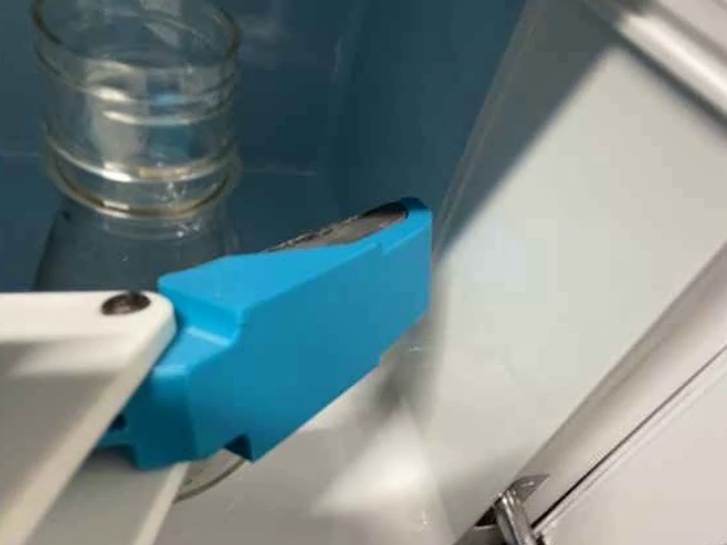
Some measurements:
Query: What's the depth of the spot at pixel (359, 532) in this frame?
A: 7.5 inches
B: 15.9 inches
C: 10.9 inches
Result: A
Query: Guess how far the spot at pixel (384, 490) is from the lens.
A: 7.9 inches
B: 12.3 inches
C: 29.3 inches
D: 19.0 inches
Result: A
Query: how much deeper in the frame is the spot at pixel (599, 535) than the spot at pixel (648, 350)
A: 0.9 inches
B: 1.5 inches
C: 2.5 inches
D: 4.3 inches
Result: B
